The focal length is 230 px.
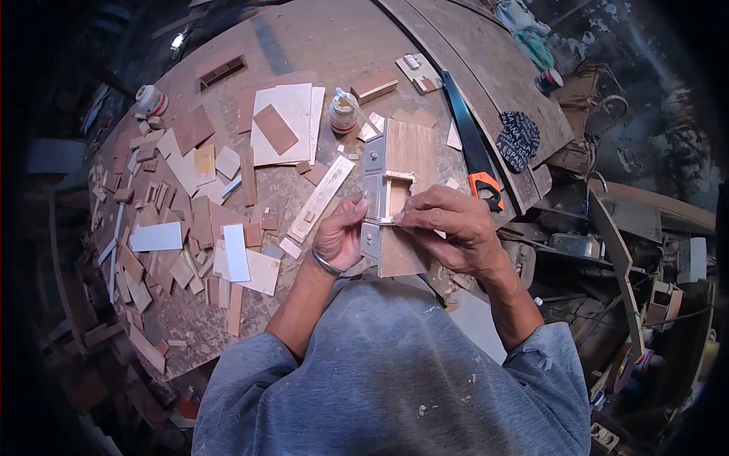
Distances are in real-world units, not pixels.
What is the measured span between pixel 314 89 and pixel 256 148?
258 mm

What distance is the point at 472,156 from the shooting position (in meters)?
0.713

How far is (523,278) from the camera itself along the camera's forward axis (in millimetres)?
1190

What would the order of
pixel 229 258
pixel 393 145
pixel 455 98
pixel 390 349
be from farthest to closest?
pixel 455 98
pixel 229 258
pixel 390 349
pixel 393 145

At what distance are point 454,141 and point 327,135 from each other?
416 millimetres

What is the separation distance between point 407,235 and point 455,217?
0.074 metres

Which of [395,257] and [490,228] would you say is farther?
[395,257]

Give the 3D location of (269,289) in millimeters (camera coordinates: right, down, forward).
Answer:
(-316, 155, 615)

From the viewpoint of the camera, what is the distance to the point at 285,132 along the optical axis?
59.5 centimetres

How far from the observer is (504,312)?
0.943 ft

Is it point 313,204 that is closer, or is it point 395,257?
point 395,257

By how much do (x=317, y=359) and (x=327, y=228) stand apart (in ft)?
0.525

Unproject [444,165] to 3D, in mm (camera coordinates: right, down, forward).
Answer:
(219, -229, 716)

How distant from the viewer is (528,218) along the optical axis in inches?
49.97

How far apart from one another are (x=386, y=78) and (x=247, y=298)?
0.857 m

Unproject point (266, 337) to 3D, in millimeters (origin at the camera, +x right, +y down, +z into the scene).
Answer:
(-177, 161, 316)

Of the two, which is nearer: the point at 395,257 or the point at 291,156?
the point at 395,257

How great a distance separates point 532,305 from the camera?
28.3cm

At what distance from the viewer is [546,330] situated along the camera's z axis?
264 millimetres

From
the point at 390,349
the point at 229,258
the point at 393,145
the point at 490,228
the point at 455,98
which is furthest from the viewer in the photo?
the point at 455,98

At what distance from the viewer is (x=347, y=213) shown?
0.290m

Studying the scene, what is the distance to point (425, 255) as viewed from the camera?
11.06 inches

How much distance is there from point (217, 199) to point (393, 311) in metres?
0.612
